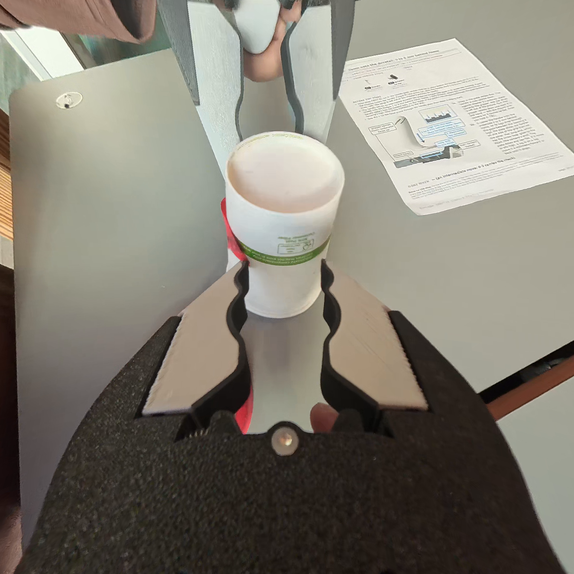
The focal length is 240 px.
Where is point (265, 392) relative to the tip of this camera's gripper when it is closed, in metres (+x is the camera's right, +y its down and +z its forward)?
(-0.017, 0.098, 0.037)

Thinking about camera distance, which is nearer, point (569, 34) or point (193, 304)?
point (193, 304)

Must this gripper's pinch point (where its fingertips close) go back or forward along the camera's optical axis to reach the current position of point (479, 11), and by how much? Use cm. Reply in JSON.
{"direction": "forward", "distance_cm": 24.2}

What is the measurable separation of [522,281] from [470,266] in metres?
0.045

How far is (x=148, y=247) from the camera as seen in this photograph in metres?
0.241

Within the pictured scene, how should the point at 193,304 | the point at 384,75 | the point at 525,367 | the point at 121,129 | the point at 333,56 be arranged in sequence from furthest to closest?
the point at 384,75 > the point at 121,129 > the point at 525,367 > the point at 333,56 > the point at 193,304

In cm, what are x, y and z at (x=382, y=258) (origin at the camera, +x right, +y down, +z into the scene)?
(9.2, -2.8, 23.2)

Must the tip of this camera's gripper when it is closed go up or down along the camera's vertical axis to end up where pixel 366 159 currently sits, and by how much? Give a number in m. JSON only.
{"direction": "up", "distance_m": 0.134}

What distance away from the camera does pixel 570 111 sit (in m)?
0.303

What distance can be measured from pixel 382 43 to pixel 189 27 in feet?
1.286

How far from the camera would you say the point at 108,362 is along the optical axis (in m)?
0.201

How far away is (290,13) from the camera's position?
0.143 metres

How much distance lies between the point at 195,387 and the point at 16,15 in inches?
12.77

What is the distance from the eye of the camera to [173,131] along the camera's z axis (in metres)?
0.301

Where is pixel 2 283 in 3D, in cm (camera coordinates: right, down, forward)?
(-27.6, -0.4, 23.3)

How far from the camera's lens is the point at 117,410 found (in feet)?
0.200

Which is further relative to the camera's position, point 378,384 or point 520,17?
point 520,17

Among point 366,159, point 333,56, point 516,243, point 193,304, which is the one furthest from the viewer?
point 366,159

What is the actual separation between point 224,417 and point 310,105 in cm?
17.2

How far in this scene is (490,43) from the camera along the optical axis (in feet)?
1.183

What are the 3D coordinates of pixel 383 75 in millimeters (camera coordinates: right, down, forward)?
(135, -296, 337)

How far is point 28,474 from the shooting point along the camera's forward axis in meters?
0.173

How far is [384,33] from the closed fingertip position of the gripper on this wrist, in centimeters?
46.7

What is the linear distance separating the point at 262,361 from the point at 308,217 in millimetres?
130

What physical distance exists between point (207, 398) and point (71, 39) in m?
2.226

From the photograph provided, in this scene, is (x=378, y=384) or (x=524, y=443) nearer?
(x=378, y=384)

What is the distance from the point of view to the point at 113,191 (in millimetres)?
268
